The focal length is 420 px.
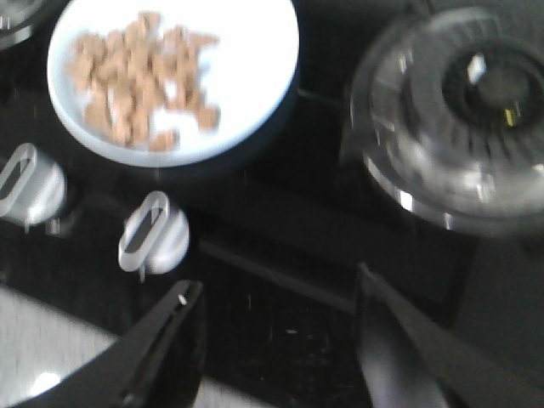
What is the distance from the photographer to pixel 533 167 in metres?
0.257

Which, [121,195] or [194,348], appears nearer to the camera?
[194,348]

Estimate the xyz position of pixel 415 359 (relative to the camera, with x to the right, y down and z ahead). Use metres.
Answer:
(0.025, 0.029, 0.074)

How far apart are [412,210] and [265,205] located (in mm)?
97

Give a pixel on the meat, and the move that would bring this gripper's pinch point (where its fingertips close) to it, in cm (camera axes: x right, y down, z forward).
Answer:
(139, 76), offset (-10.0, -11.9, 19.7)

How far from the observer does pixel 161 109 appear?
12.09 inches

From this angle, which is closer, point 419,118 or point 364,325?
point 364,325

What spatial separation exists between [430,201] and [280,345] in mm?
131

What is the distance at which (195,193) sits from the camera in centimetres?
29.4

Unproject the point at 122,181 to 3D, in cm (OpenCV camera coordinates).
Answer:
(-10.5, -0.9, 30.2)

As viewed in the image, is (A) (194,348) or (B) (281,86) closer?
(A) (194,348)

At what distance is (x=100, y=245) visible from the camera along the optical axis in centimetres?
28.8

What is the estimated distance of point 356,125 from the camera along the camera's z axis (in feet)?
0.944

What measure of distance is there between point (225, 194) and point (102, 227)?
8.9cm

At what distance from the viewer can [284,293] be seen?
0.877 ft

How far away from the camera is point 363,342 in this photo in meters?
0.106

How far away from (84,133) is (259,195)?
128 millimetres

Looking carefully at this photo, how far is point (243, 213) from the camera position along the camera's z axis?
0.286m

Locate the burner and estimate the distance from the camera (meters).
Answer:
[463,110], 0.268 meters
